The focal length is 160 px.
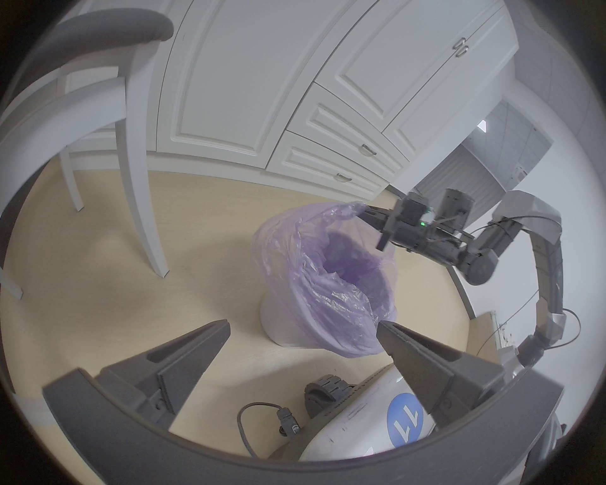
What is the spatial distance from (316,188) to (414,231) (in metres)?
0.649

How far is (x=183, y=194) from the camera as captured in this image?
453 mm

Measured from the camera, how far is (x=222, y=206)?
51.4 centimetres

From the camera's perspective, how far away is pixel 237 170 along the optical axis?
582mm

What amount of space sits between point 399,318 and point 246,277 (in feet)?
2.334

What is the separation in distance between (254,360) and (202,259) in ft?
0.923

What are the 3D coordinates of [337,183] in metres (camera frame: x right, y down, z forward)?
(0.182, -0.313, 0.824)

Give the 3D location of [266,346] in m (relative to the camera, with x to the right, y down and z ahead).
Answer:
(-0.087, 0.247, 0.349)

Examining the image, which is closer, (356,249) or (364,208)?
(364,208)

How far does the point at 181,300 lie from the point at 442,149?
2861 mm

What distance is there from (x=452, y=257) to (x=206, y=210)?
628 mm

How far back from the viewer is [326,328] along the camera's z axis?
183mm

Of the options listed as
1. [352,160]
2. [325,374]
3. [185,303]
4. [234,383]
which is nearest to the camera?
[234,383]

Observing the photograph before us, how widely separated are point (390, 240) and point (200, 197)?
56.2 centimetres

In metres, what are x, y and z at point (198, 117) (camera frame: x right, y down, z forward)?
(-0.307, -0.368, 0.353)

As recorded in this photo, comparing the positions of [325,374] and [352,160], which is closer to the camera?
[325,374]

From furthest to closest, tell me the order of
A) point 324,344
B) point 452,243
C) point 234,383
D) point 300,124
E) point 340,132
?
point 340,132 > point 300,124 > point 234,383 > point 452,243 > point 324,344

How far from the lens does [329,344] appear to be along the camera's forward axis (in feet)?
0.604

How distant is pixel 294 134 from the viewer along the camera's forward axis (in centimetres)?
51.7

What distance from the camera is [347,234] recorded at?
331 mm

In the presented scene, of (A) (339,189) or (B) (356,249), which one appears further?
(A) (339,189)

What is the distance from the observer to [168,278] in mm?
314

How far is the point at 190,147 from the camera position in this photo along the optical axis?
0.417m
